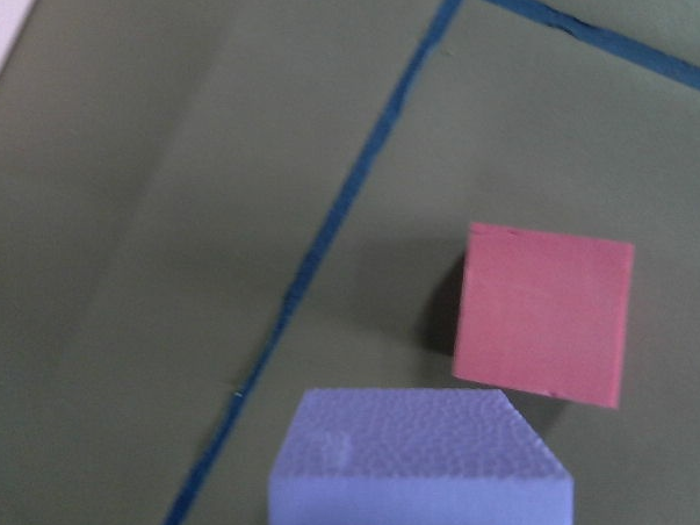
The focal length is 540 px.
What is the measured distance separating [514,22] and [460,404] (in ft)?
0.74

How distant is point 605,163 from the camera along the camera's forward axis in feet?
0.85

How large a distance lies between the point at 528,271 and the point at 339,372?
12.3 centimetres

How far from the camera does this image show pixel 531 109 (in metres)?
0.27

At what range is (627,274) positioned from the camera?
197mm

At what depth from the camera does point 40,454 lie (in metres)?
0.33

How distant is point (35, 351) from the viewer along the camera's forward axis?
335 millimetres

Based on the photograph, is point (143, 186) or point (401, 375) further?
point (143, 186)

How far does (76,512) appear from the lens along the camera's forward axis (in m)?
0.32

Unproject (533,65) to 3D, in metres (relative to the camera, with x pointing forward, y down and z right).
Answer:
(0.269, -0.100, 0.093)

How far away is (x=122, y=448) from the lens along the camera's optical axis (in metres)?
0.32

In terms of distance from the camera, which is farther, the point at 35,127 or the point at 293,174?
the point at 35,127

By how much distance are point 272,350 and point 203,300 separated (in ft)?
0.17

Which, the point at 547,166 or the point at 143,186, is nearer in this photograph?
the point at 547,166

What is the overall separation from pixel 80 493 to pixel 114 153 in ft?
0.67

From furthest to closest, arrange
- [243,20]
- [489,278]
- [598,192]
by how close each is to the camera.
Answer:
[243,20], [598,192], [489,278]

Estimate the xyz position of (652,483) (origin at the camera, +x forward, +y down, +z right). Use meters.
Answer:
(0.246, 0.103, 0.140)

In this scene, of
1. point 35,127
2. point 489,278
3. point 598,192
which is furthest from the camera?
point 35,127

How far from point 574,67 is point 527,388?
0.16 metres

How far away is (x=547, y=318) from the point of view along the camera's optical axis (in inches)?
8.00

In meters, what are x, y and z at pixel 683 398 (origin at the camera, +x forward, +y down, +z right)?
(0.245, 0.063, 0.154)

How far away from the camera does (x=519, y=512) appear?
0.281 ft

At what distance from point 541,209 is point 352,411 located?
18.7 centimetres
